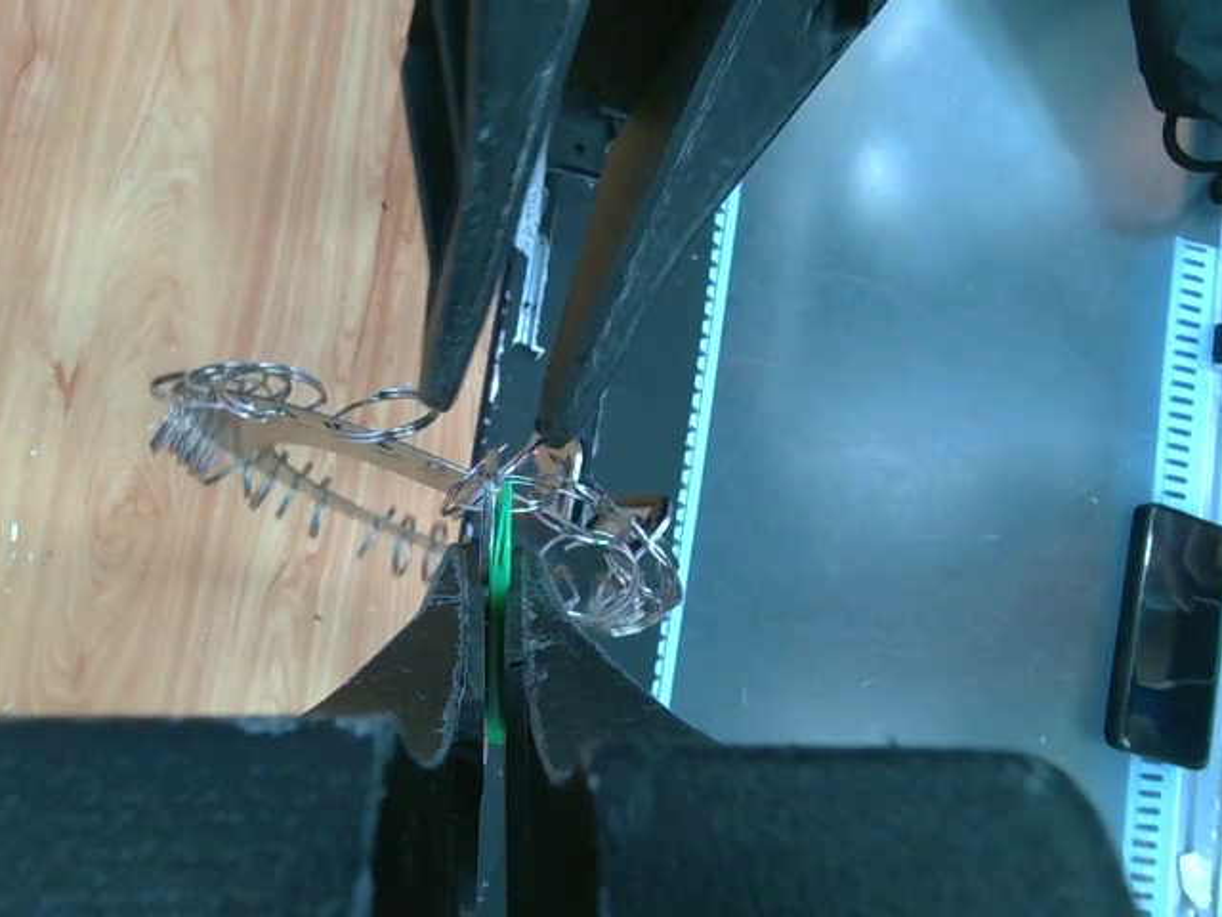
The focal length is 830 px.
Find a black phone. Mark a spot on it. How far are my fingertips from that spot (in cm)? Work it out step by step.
Where the fingertips would meet: at (496, 563), depth ~ 14.9 cm
Black phone: at (1177, 572), depth ~ 54.4 cm
Ahead = object depth - fingertip depth = 54.4 - 14.9 = 39.5 cm
Right of the fingertips ~ 45.0 cm
Down from the fingertips ~ 5.3 cm
Straight-line distance = sqrt(ahead**2 + right**2 + down**2) = sqrt(39.5**2 + 45.0**2 + 5.3**2) = 60.1 cm
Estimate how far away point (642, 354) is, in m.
0.464
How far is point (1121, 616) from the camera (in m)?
0.538
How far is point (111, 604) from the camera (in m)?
0.393
